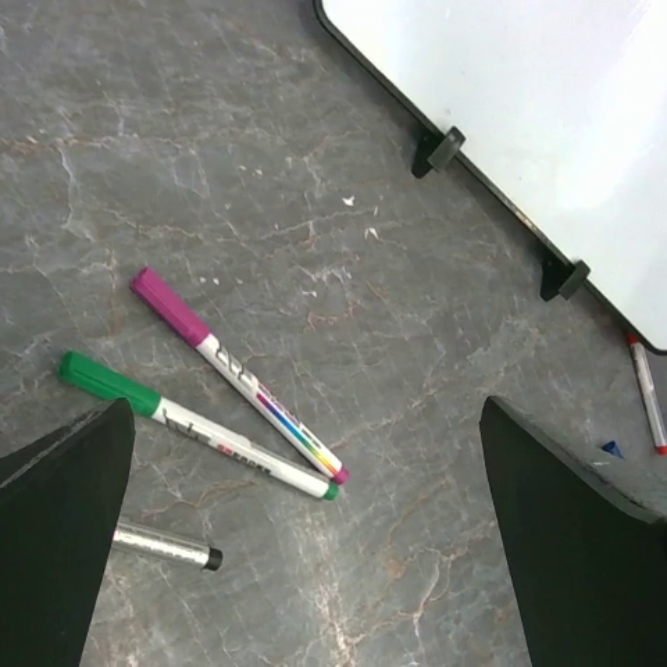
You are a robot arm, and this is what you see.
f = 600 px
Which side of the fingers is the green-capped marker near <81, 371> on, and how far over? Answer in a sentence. The side-to-side move that centers the gripper on the green-capped marker near <81, 371> is 89 millimeters left.
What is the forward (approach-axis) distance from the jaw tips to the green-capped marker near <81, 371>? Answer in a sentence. To be level with the green-capped marker near <81, 371>, the gripper must still advance 59 millimeters.
